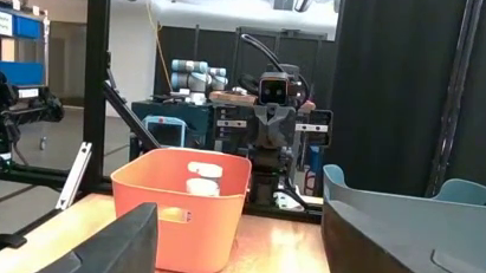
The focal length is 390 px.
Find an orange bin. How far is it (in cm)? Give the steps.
Location: (199, 219)
Endpoints: (115, 197), (239, 219)
Apparent span = sqrt((239 - 115)^2 + (219 - 197)^2) = 126 px
Actual span: about 16.5 cm
Distance from the camera = focal length * actual span / apparent span = 390 * 16.5 / 126 = 51.1 cm
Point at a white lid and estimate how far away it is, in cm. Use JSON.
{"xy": [199, 168], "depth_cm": 74.1}
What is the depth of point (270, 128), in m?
0.555
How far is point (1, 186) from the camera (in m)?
3.427
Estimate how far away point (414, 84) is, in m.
1.411
